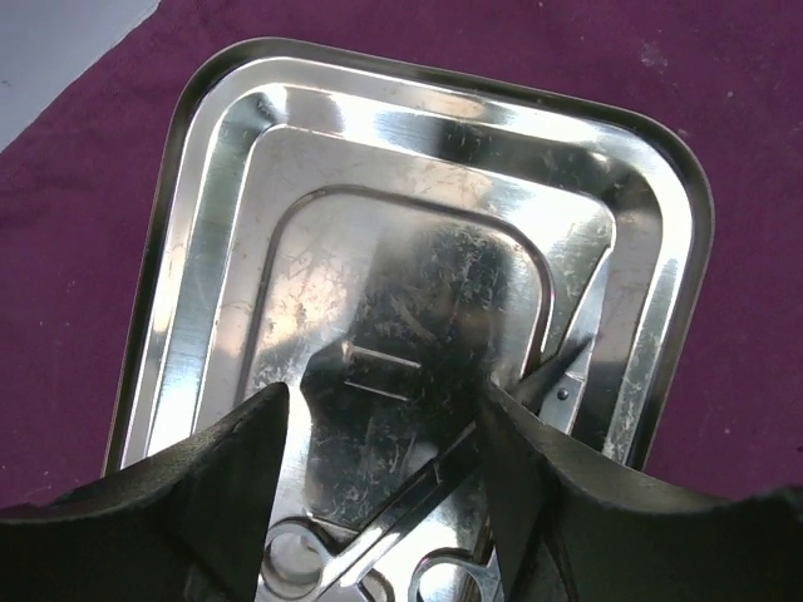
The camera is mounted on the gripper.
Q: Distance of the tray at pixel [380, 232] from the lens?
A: 15.5 cm
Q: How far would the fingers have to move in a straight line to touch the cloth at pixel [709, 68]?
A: 13.3 cm
